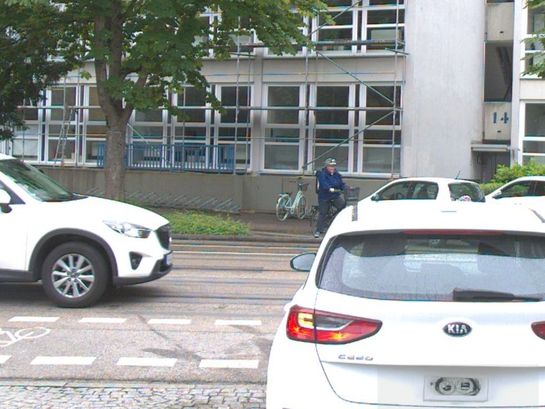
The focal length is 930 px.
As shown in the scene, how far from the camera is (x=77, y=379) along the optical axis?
7866 millimetres

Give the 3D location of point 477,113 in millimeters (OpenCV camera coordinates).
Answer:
(7939, -3371, 35520)

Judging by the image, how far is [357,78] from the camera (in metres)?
30.1

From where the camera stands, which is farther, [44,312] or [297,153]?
[297,153]

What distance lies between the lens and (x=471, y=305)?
13.1ft

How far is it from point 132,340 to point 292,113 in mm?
25047

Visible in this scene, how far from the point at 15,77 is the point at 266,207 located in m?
8.53

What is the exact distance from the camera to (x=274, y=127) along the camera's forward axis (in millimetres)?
31788

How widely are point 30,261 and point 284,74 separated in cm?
2134

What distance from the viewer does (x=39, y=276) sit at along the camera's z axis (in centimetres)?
1085

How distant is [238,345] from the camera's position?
9.00 metres

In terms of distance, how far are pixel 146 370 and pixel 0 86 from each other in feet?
68.5

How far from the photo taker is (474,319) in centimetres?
398

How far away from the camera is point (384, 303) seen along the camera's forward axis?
4119mm

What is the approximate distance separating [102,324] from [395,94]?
26893 mm

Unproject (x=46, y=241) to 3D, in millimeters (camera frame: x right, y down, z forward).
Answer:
(-2582, 401, 11121)

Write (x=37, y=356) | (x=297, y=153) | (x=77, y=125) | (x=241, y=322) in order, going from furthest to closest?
(x=77, y=125) → (x=297, y=153) → (x=241, y=322) → (x=37, y=356)

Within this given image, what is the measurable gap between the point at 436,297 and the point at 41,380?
15.3 ft

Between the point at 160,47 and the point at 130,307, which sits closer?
the point at 130,307

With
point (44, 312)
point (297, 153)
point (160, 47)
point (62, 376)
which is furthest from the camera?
point (297, 153)

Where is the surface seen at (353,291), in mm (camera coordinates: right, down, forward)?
(367, 372, 4192)

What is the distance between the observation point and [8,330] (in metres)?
9.56

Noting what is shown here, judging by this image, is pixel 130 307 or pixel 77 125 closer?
pixel 130 307
